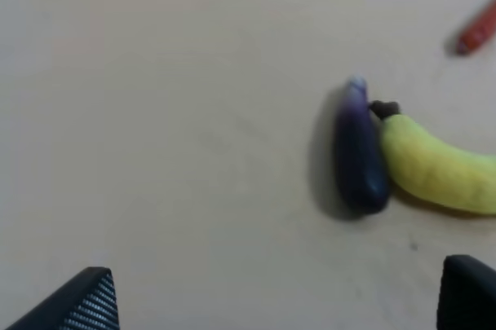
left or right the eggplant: right
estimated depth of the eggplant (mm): 404
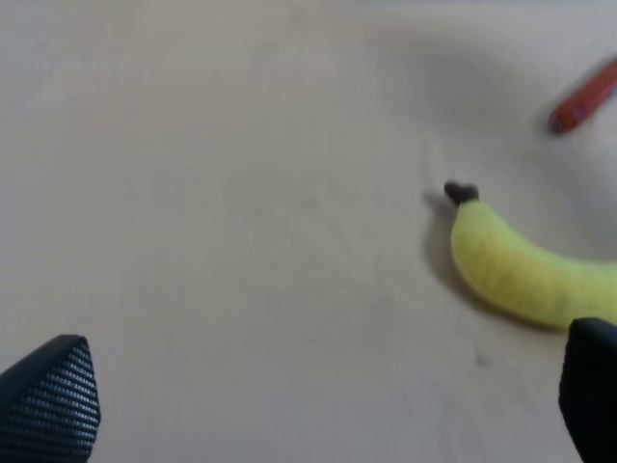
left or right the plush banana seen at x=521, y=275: right
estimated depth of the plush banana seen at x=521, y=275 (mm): 401
